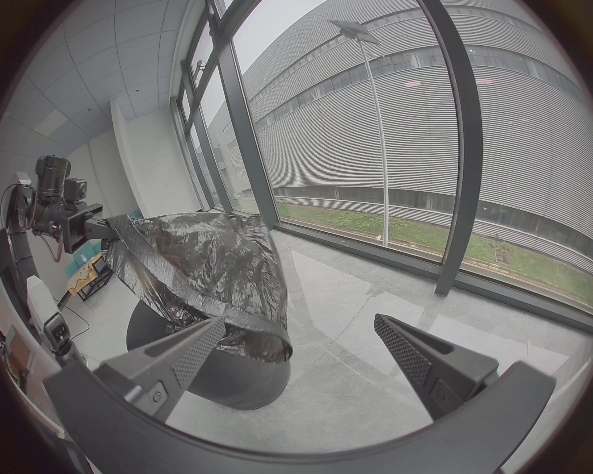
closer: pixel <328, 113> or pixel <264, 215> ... pixel <328, 113>
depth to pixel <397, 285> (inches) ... 25
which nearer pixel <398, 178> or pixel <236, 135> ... pixel <398, 178>
